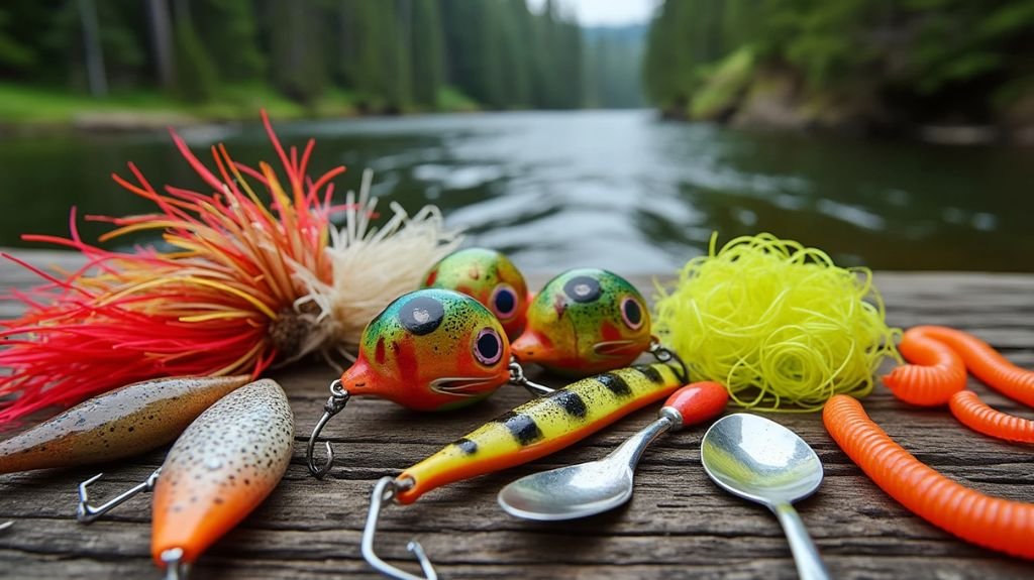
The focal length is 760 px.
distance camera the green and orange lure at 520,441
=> Approximately 0.165 m
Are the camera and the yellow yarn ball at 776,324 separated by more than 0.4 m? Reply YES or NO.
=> NO
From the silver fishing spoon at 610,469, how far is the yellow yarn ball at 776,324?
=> Approximately 0.081 m
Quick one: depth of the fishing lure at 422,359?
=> Approximately 0.181 m
